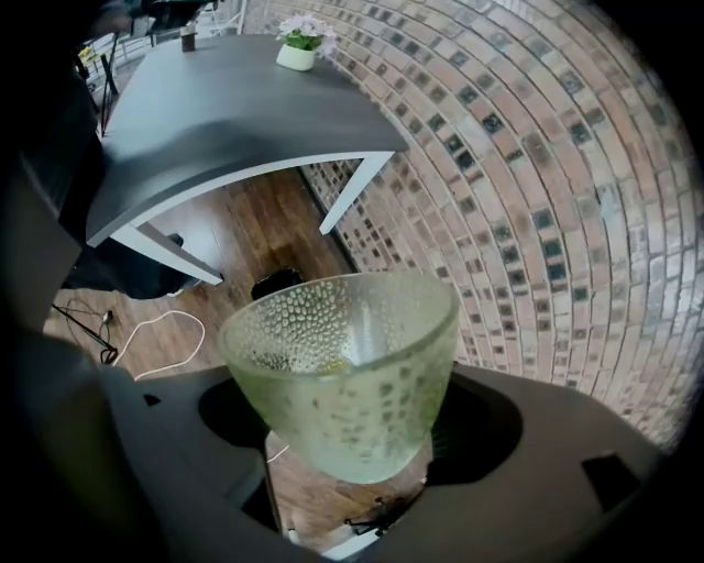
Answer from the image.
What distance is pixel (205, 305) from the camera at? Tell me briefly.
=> It's roughly 846 millimeters from the lens.
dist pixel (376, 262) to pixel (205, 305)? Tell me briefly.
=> That's roughly 1091 millimeters.
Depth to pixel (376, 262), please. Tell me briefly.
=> About 881 millimeters from the camera.
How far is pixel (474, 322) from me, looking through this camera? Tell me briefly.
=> 554 millimeters.
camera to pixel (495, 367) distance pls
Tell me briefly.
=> 531 millimeters.
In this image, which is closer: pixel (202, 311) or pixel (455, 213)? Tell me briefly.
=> Pixel (455, 213) is the nearer one.
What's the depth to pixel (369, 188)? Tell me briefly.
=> Approximately 671 millimeters.
